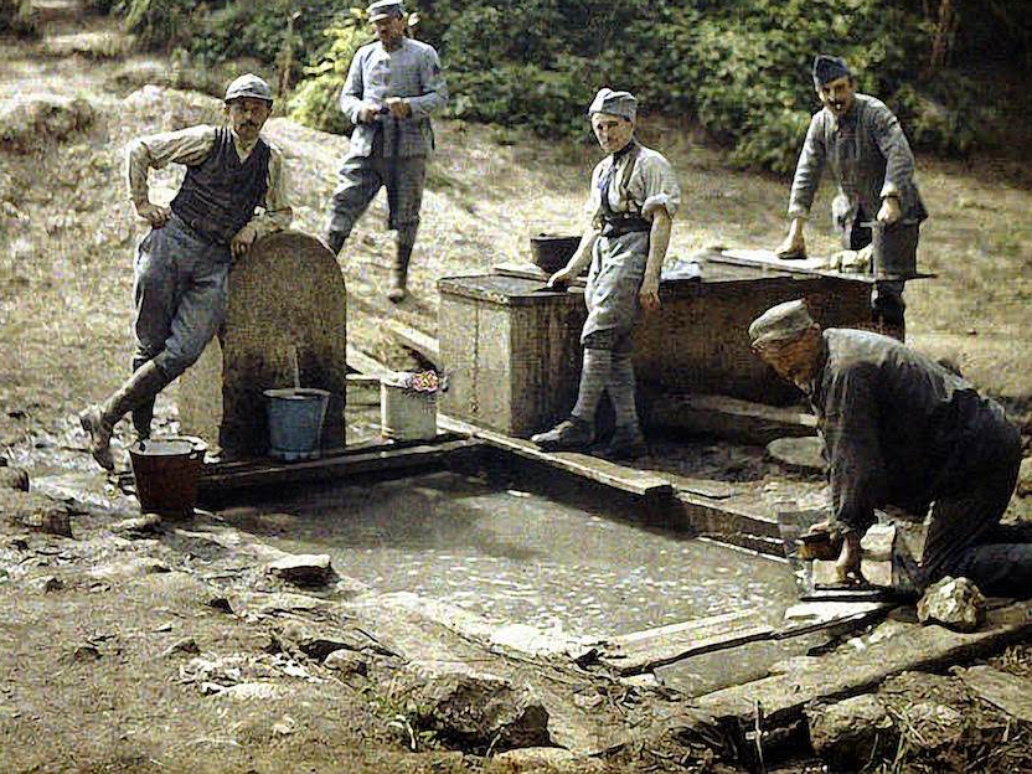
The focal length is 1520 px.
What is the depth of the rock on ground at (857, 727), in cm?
444.1
